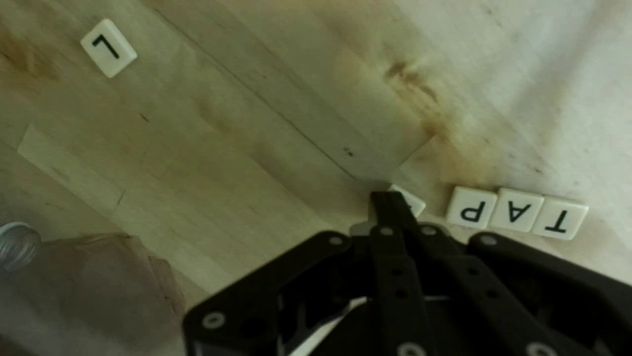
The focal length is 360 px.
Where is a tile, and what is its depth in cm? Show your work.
Position in the image: (519, 204)
Edges: (496, 206), (537, 214)
Apparent span = sqrt((537 - 496)^2 + (214 - 206)^2) = 42 px
True span: about 1.8 cm
Depth = focal length * true span / apparent span = 360 * 1.8 / 42 = 15.4 cm
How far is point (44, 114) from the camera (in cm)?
18.7
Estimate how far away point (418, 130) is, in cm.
15.8
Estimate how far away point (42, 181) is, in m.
0.207
